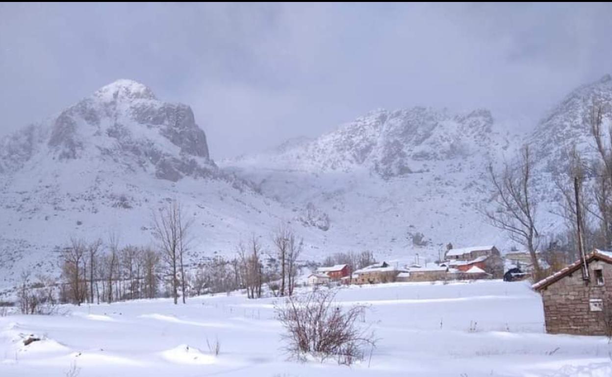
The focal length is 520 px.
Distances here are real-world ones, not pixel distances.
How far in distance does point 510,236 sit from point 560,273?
17.6 m

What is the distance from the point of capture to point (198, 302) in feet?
158

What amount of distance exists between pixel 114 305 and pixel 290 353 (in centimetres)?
3511

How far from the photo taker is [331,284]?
75.8 metres

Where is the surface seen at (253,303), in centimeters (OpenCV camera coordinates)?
(-438, 956, 4334)

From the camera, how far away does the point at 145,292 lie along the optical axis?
72312 millimetres

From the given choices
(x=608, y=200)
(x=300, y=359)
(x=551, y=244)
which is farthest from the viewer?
(x=551, y=244)

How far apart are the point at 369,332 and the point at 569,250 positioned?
46200 millimetres

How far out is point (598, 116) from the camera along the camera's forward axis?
107 feet

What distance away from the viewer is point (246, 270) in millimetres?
64062

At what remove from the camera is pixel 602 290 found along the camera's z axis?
18.8 metres

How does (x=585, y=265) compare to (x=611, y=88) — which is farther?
(x=611, y=88)

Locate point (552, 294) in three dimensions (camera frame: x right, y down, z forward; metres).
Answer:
(9.45, 4.05, 19.95)

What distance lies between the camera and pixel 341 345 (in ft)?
44.3

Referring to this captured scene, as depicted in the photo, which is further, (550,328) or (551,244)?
(551,244)

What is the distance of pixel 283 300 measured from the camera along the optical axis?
42906 millimetres

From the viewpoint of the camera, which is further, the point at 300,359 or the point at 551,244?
the point at 551,244

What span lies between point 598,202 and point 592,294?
59.2 feet

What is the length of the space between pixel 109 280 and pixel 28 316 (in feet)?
123

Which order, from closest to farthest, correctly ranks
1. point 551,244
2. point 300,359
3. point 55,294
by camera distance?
point 300,359 → point 551,244 → point 55,294

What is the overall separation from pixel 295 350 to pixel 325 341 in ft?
2.76

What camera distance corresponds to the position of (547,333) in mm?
19781

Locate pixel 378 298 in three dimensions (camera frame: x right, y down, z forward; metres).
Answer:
(6.29, 9.50, 45.00)
